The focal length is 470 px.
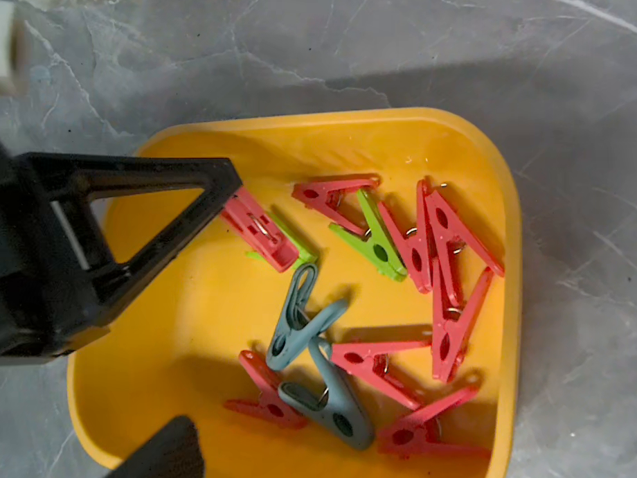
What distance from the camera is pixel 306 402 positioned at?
0.885ft

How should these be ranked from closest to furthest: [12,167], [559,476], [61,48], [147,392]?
[12,167] < [559,476] < [147,392] < [61,48]

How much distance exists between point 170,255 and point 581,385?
0.186 metres

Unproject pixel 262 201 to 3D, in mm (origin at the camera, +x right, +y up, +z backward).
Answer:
(-33, 25, -319)

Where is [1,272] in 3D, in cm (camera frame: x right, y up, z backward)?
(-9.2, -0.7, -16.5)

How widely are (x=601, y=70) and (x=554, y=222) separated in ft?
0.259

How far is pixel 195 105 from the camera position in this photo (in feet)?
1.247

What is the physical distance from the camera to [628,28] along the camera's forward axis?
204mm

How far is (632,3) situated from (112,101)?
1.355 ft

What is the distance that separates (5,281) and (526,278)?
20.5 cm

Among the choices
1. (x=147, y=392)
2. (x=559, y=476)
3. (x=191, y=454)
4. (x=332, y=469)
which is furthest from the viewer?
(x=147, y=392)

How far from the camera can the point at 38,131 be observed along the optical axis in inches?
19.55

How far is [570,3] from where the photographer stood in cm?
22.3

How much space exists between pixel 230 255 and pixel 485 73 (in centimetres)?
19.7

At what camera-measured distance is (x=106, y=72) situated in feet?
1.492

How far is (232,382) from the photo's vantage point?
31.2 cm

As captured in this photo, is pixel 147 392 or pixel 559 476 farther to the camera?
pixel 147 392

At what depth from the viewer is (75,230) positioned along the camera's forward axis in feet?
0.615

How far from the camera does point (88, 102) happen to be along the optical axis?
46.2 centimetres

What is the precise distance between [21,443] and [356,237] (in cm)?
31.9

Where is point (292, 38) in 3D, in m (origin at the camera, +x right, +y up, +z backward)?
(-0.017, 0.136, -0.334)

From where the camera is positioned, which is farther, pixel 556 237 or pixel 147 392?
pixel 147 392
